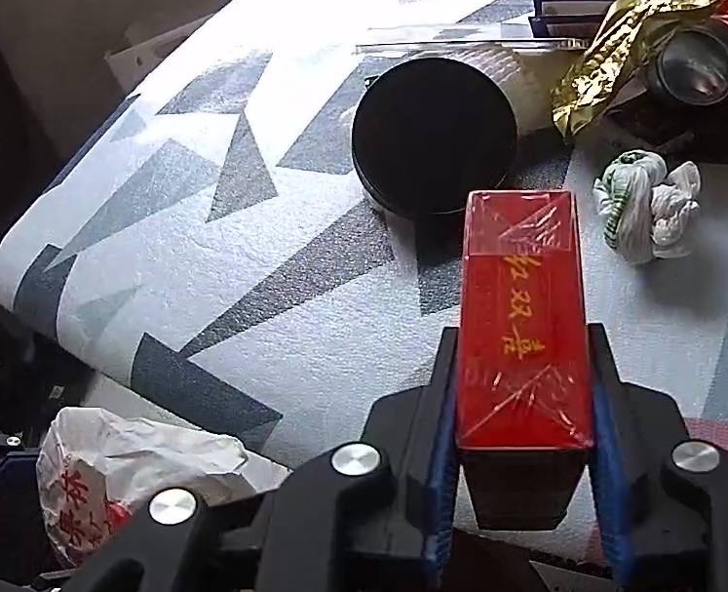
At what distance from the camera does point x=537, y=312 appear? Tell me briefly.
The depth is 4.2 in.

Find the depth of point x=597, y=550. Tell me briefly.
Roughly 8.4 in from the viewpoint.

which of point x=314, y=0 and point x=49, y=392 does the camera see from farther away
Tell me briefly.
Probably point x=49, y=392.

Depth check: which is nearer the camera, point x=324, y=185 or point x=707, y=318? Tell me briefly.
Point x=707, y=318 is closer to the camera.

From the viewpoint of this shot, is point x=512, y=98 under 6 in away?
No

